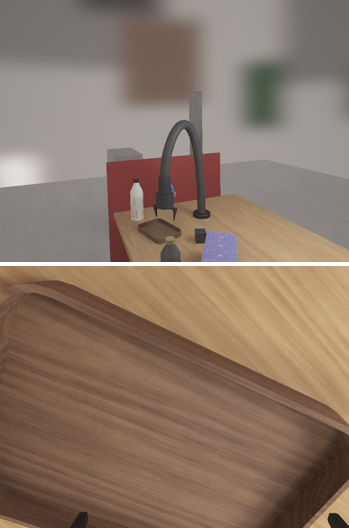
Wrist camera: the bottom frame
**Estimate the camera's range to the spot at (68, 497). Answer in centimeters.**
The camera is 18.0cm from the spot at (68, 497).

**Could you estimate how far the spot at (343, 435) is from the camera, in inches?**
Maybe 5.9in.

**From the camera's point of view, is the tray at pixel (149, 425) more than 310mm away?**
No

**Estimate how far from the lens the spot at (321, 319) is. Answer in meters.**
It's about 0.132m away.

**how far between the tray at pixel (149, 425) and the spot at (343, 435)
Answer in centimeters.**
The distance is about 10.2cm.

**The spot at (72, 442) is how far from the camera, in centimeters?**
It's 16.2cm away.

